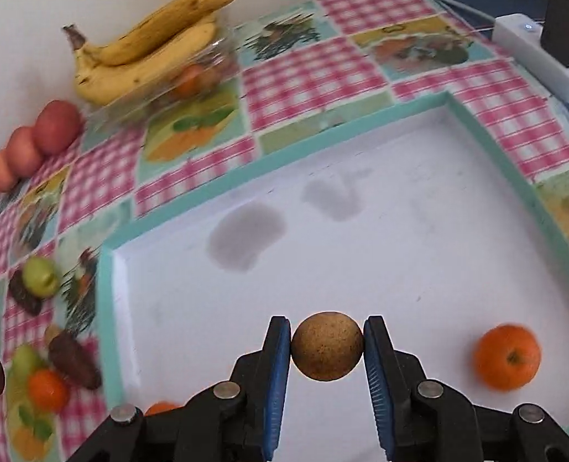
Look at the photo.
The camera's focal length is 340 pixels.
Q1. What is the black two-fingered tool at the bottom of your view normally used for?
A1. Gripping and picking up objects

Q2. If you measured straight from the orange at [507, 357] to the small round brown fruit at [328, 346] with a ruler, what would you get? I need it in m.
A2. 0.095m

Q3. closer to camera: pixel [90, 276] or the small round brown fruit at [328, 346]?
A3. The small round brown fruit at [328, 346]

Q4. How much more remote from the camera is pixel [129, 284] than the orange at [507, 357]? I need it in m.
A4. 0.122m

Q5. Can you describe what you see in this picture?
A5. A black gripper holds a small round brown fruit over a white tray with a pale green rim, with orange fruit in the tray and bananas and other fruit on the patterned tablecloth around it.

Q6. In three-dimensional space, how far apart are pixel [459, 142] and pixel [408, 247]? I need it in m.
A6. 0.092m

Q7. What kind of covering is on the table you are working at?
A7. The table has a tablecloth with pink-and-white checks and printed pictures of fruit.

